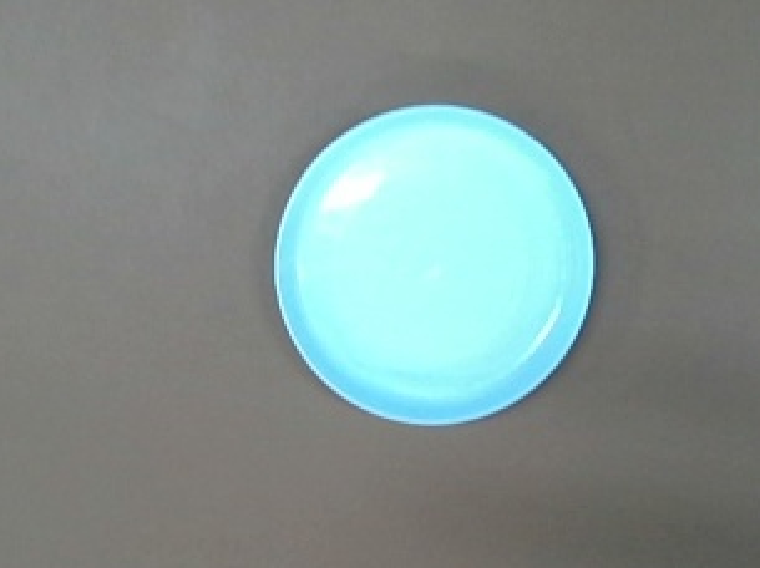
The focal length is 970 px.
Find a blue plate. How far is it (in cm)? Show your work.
Pixel: (434, 267)
Opposite edges: (272, 265), (594, 265)
Size in pixels = 594 - 272 = 322 px
Real size ≈ 18.8 cm
Depth = focal length * real size / size in pixels = 970 * 18.8 / 322 = 56.6 cm
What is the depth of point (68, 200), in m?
0.607
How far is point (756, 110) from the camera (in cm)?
54.9
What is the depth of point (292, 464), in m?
0.611
